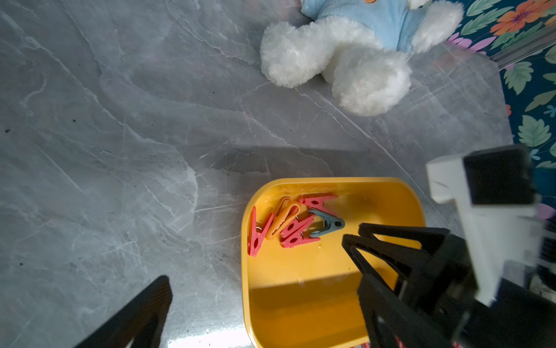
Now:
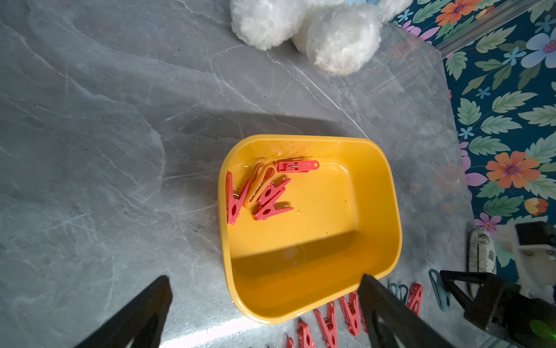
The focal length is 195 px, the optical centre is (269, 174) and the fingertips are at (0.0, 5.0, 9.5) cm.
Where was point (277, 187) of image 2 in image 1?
[300, 221]
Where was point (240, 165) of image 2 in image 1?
[264, 199]
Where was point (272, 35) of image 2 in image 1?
[298, 76]
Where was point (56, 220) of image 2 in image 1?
[111, 246]
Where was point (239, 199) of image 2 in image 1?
[262, 233]
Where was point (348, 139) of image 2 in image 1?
[375, 179]
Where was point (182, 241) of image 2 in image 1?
[208, 269]
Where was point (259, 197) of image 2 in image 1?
[282, 230]
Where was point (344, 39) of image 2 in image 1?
[370, 87]
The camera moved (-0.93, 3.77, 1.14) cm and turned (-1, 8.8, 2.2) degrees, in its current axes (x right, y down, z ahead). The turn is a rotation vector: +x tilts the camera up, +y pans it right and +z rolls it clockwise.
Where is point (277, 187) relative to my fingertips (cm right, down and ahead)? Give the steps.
Match in image 1: (300, 221)
Lens distortion: small
Without the rotation = (300, 221) rotated by (1, -8.8, -2.2) degrees = (271, 216)
Shift in y = 216 - 187 = 29 px
Pixels from centre = 216 - 174 = 42 px
Depth = (focal length · move down - pixels from centre · move ahead) / shift = (195 · 3.77 - 42 · 1.14) / 29 = (735.15 - 47.88) / 29 = 687.27 / 29 = 23.7 cm
Right of the camera ≈ 1.0 cm
Down from the camera ≈ 1.4 cm
From the fingertips = (right, down, depth) - fingertips = (1.0, 1.4, 23.7) - (0.0, 5.0, 9.5) = (1.0, -3.6, 14.2) cm
Would the fingertips close on that exact spot? no
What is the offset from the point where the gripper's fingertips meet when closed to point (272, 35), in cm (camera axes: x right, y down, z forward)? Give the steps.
Match in image 1: (298, 76)
Lens distortion: small
Without the rotation = (298, 76) rotated by (1, -8.8, -2.2) degrees = (264, 72)
Shift in y = 72 - 35 = 37 px
Pixels from centre = 72 - 174 = -102 px
Depth = (focal length · move down - pixels from centre · move ahead) / shift = (195 · 3.77 - (-102) · 1.14) / 37 = (735.15 - (-116.28)) / 37 = 851.43 / 37 = 23.0 cm
Right of the camera ≈ 0.4 cm
Down from the camera ≈ -15.4 cm
From the fingertips = (right, down, depth) - fingertips = (0.4, -15.4, 23.0) - (0.0, 5.0, 9.5) = (0.4, -20.4, 13.5) cm
Would the fingertips close on that exact spot? no
